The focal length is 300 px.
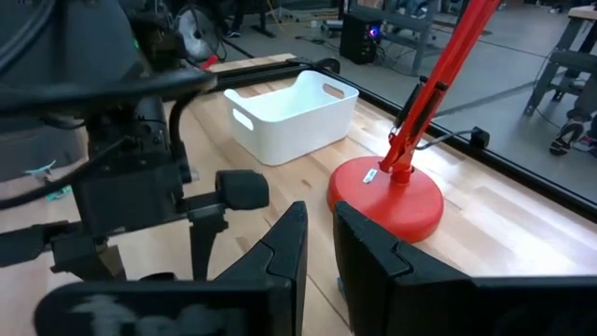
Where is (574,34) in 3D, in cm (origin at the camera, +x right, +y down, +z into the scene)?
(202.3, -96.2, 220.0)

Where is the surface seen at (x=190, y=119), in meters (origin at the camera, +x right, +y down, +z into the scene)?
(-0.201, -0.090, 0.578)

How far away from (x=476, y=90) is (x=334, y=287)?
11.143 feet

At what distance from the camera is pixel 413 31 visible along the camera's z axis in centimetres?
324.3

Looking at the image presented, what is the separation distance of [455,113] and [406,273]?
293.9cm

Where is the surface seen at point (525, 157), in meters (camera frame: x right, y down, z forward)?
(1.592, -0.062, 2.094)

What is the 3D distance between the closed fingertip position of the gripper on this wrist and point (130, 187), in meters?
0.121

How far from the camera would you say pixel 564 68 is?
2.541 metres

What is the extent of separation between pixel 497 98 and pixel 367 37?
1.496 metres

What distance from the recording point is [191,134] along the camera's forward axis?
53.0 centimetres

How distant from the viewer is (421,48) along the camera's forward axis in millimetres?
3236

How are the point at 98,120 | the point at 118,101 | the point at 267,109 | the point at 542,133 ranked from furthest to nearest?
1. the point at 542,133
2. the point at 267,109
3. the point at 98,120
4. the point at 118,101

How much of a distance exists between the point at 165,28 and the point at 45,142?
31.2cm

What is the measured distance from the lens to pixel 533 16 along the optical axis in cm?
508.6

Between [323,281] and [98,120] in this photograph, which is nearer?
[98,120]

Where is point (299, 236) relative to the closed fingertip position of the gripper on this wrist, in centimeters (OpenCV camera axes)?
(-1.0, 0.0, -3.0)

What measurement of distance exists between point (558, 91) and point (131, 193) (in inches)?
143.64

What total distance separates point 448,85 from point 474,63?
4.207m

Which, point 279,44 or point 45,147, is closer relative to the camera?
point 45,147

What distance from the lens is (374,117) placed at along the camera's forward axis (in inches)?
24.26

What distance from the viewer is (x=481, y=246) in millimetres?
351

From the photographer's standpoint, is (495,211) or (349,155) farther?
(349,155)

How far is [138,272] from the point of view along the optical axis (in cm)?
30.9

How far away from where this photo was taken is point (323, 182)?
0.440 metres

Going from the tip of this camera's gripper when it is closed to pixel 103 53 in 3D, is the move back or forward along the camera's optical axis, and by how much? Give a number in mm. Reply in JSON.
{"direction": "forward", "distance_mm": 42}

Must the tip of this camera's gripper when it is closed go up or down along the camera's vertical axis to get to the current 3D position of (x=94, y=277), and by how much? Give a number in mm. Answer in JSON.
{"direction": "down", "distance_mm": 59}

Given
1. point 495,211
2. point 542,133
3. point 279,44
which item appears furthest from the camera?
point 279,44
